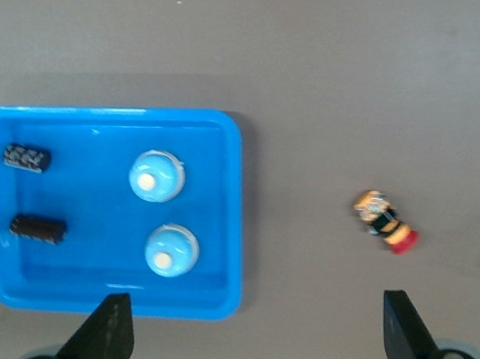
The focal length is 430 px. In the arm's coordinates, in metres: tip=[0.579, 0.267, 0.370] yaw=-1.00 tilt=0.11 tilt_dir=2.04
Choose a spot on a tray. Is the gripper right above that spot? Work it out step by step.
Tray: at (105, 115)
Spot straight below the gripper: (306, 161)
Gap right in the picture ≈ -0.238 m
Gap up in the picture ≈ 0.060 m
Picture right, in the arm's axes = (cos(yaw), sin(yaw)) = (cos(-1.00), sin(-1.00)) = (0.540, -0.841)
Picture up, in the arm's axes = (-sin(yaw), cos(yaw)) = (0.841, 0.540)
Move = gap right × picture right + gap up × picture up = -0.238 × (0.540, -0.841) + 0.060 × (0.841, 0.540) = (-0.078, 0.233) m
Goal = tip + move = (0.579, 0.267) + (-0.078, 0.233) = (0.501, 0.500) m
Length of the move = √((-0.078)² + 0.233²) = 0.246 m
Lined up (within 0.02 m)? 0.246 ≥ 0.02, so no
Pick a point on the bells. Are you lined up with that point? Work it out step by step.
Bells: at (156, 176)
Spot straight below the gripper: (306, 161)
Gap right in the picture ≈ -0.175 m
Gap up in the picture ≈ -0.012 m
Picture right, in the arm's axes = (cos(yaw), sin(yaw)) = (cos(-1.00), sin(-1.00)) = (0.540, -0.841)
Picture up, in the arm's axes = (-sin(yaw), cos(yaw)) = (0.841, 0.540)
Move = gap right × picture right + gap up × picture up = -0.175 × (0.540, -0.841) + (-0.012) × (0.841, 0.540) = (-0.105, 0.141) m
Goal = tip + move = (0.579, 0.267) + (-0.105, 0.141) = (0.474, 0.408) m
Length of the move = √((-0.105)² + 0.141²) = 0.176 m
Lined up (within 0.02 m)? 0.176 ≥ 0.02, so no
